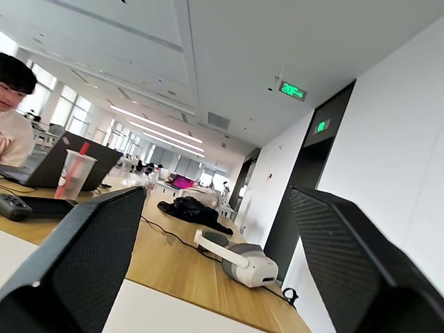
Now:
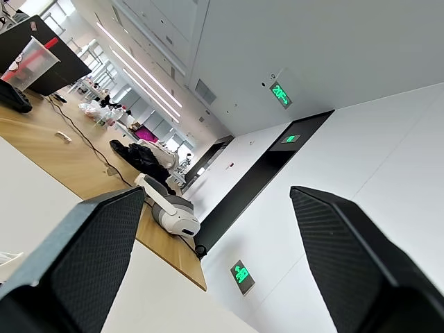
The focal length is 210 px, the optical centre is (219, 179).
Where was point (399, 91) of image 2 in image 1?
[420, 31]
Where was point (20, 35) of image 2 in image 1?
[58, 152]
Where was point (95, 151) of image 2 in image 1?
[149, 224]
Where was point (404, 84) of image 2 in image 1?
[422, 23]
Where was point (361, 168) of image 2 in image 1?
[421, 127]
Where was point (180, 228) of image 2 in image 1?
[259, 279]
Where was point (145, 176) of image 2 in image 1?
[202, 232]
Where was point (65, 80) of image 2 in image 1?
[105, 170]
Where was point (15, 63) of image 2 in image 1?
[62, 178]
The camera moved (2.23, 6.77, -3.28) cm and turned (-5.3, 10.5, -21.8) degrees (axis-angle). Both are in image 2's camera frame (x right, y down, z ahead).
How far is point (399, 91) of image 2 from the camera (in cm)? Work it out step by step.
Match in image 1: (420, 31)
Lens distortion: too large to triangulate
Depth by eye ≈ 166.7 cm
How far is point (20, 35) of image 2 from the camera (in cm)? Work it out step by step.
Match in image 1: (58, 152)
Lens distortion: too large to triangulate
Depth by eye ≈ 59.9 cm
